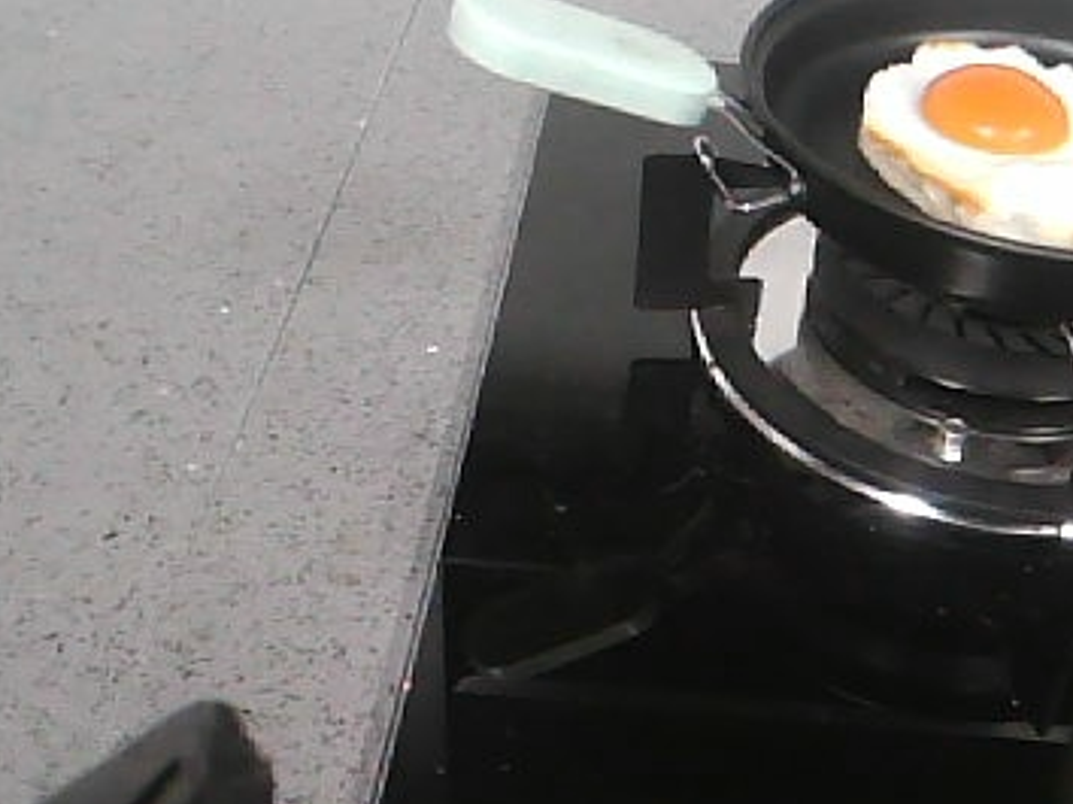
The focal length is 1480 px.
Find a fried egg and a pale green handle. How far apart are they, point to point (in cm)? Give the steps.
Fried egg: at (1019, 147), depth: about 39.2 cm
Pale green handle: at (541, 40), depth: about 33.2 cm
Difference in the image plane: about 12.0 cm
Depth difference = 39.2 - 33.2 = 6.0 cm
Distance = sqrt(difference in the image plane^2 + depth difference^2) = sqrt(12.0^2 + 6.0^2) = 13.4 cm
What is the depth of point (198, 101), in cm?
52.8
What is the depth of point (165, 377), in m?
0.41
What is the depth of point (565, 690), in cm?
34.0
